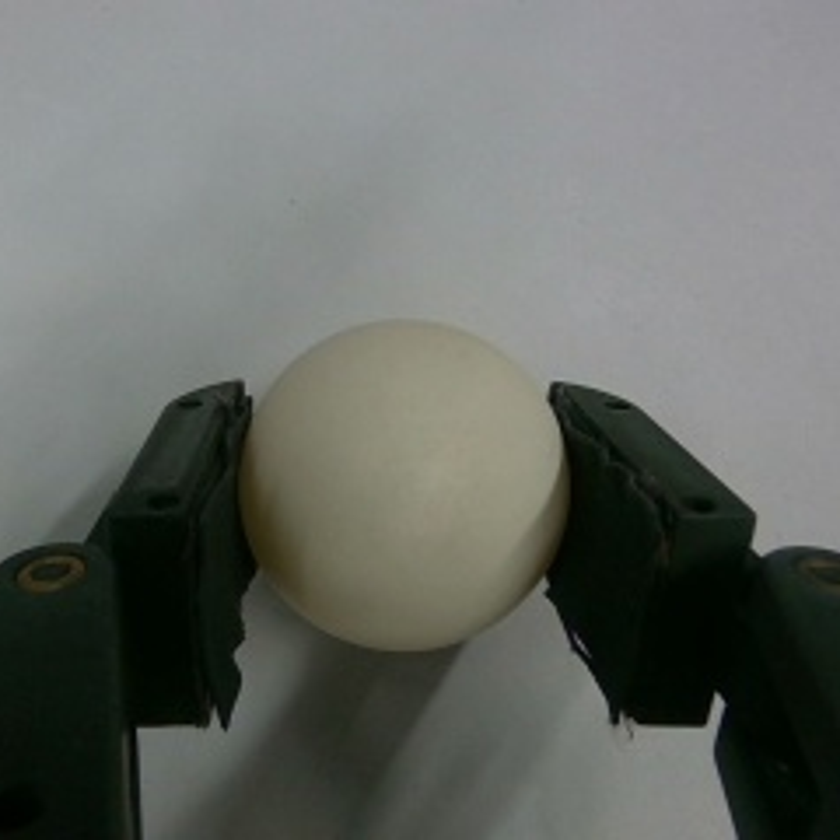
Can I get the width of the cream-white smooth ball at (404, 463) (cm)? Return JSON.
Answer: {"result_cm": 3}
